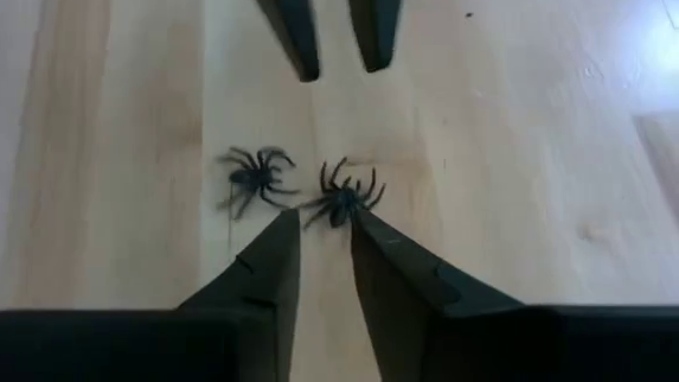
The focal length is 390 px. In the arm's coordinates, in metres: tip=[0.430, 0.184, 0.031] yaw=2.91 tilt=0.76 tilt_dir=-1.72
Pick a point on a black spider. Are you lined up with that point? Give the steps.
Black spider: at (343, 199)
Spot straight below the gripper: (333, 255)
Error right in the picture ~ 0.003 m
Error up in the picture ~ 0.020 m
Picture right, in the arm's axes = (cos(yaw), sin(yaw)) = (cos(2.91), sin(2.91)) = (-0.973, 0.230)
Picture up, in the arm's axes = (-sin(yaw), cos(yaw)) = (-0.230, -0.973)
Move = error right * picture right + error up * picture up = 0.003 * (-0.973, 0.230) + 0.020 * (-0.230, -0.973) = (-0.008, -0.019) m
New position = tip + move = (0.430, 0.184) + (-0.008, -0.019) = (0.422, 0.165) m
Distance to move = sqrt((-0.008)**2 + (-0.019)**2) = 0.021 m
Lined up (within 0.02 m)? 0.021 >= 0.02, so no
